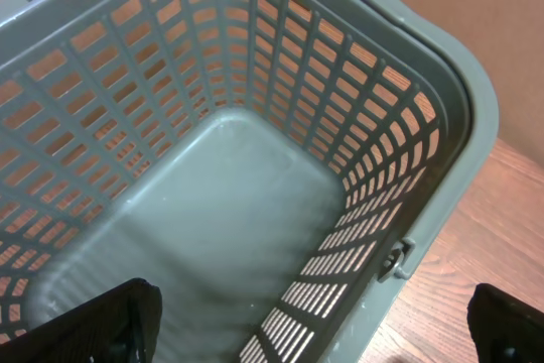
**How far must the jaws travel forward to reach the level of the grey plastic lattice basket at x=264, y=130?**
That'd be 39.3 cm.

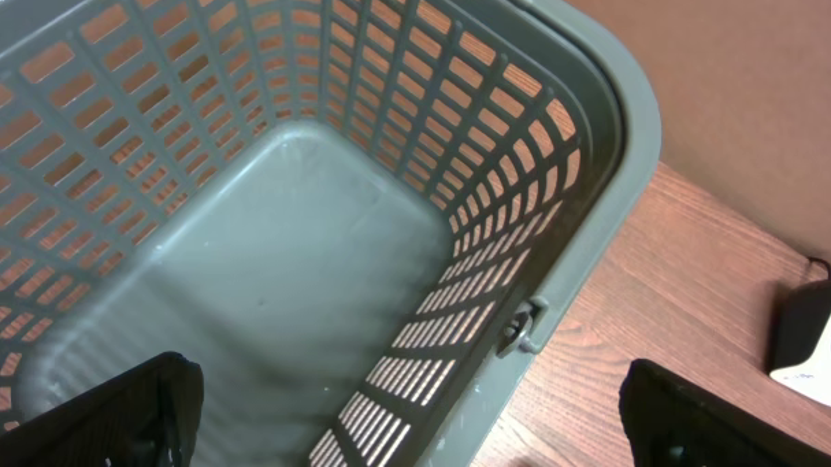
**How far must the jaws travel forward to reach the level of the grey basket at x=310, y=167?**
That'd be 37.5 cm.

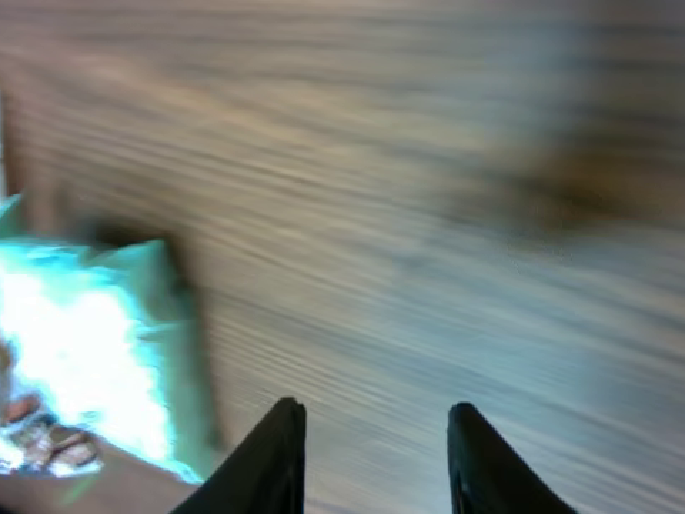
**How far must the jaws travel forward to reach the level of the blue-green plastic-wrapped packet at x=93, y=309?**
That'd be 5.0 cm.

